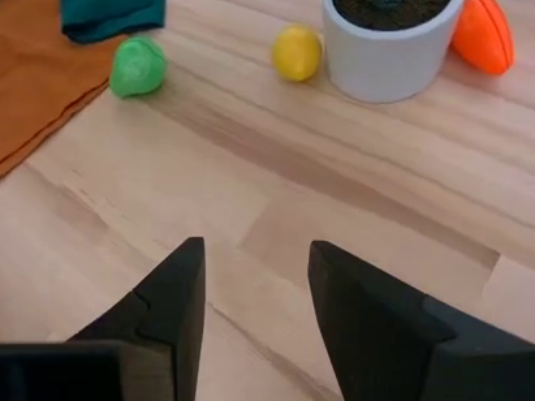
### Work out which of the green ball at column 139, row 67 and the orange carrot at column 480, row 43 is closer to the camera.
the orange carrot

### How wide is the small yellow fruit at column 298, row 51, so I know how far to open the claw?
about 0.039 metres

### Quick one: depth of the white pot?
about 0.306 metres

### How broad is the green ball at column 139, row 67?
about 0.048 metres

